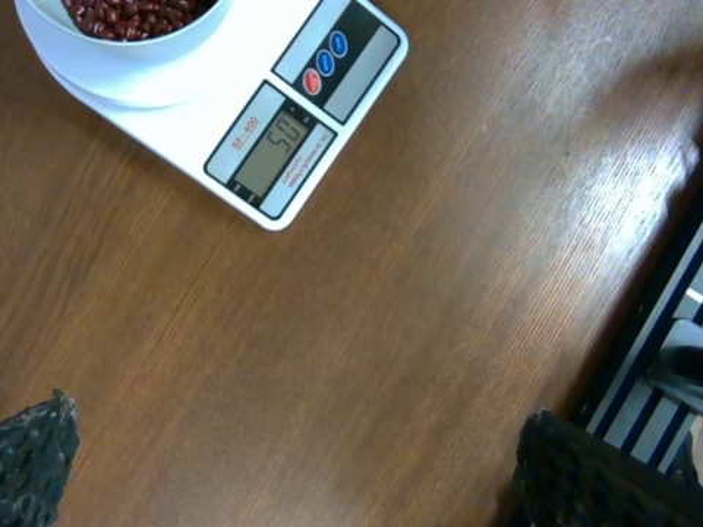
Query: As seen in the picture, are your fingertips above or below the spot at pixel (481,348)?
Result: Below
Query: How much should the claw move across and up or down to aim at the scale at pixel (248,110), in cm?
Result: Left by 3.4 cm and up by 2.9 cm
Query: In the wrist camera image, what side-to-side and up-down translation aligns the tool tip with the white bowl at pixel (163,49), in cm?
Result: Left by 7.0 cm and up by 6.5 cm
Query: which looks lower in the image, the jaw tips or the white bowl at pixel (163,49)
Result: The jaw tips
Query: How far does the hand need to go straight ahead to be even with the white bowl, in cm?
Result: Around 18.7 cm
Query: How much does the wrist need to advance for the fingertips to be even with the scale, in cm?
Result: Around 22.8 cm
